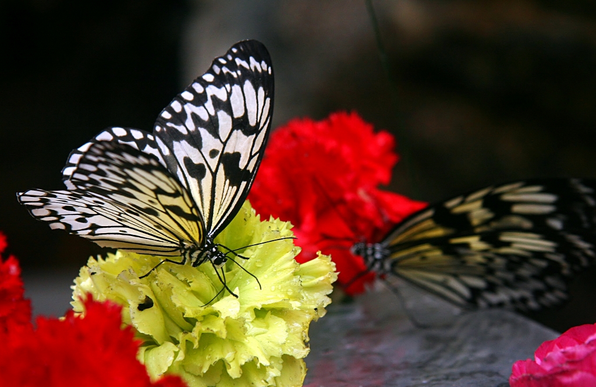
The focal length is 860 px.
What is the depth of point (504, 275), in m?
0.322
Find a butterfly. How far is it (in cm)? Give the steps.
Pixel: (172, 167)
Edge pixels: (81, 235), (272, 90)
Span in pixels = sqrt((272 - 81)^2 + (235 - 90)^2) = 240 px
Real span: about 6.4 cm
Depth = focal length * real span / span in pixels = 860 * 6.4 / 240 = 22.9 cm
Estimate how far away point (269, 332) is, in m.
0.216
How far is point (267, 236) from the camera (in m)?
0.229
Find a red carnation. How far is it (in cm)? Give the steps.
Pixel: (330, 187)
Edge pixels: (293, 121), (373, 277)
Span in pixels = sqrt((373 - 293)^2 + (277 - 121)^2) = 175 px
Real span: about 6.5 cm
Depth = focal length * real span / span in pixels = 860 * 6.5 / 175 = 31.9 cm
